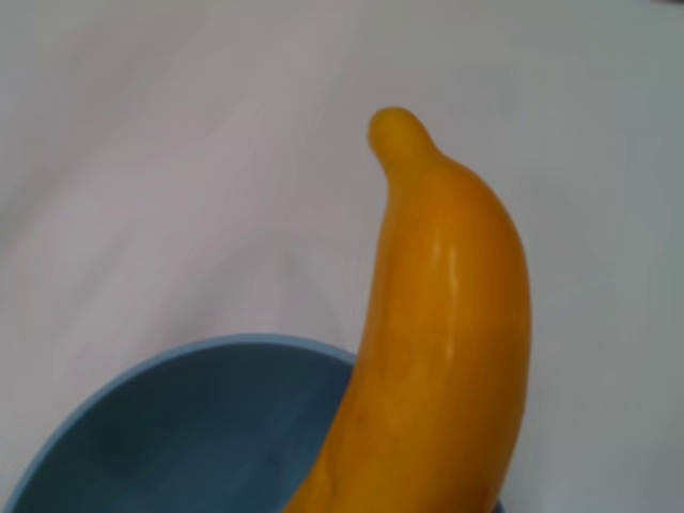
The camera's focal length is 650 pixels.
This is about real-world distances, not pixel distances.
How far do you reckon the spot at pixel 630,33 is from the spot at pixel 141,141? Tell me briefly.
It comes to 288 millimeters.
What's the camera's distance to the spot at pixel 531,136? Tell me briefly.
Somewhere near 351 millimeters.
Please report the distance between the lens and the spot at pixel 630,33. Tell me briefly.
That's 369 millimeters.
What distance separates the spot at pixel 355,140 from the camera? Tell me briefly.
The depth is 367 millimeters.
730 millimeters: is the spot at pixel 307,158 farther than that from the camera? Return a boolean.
False
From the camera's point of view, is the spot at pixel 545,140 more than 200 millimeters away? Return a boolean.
True
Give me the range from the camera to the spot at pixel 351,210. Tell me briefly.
Around 348 millimeters.
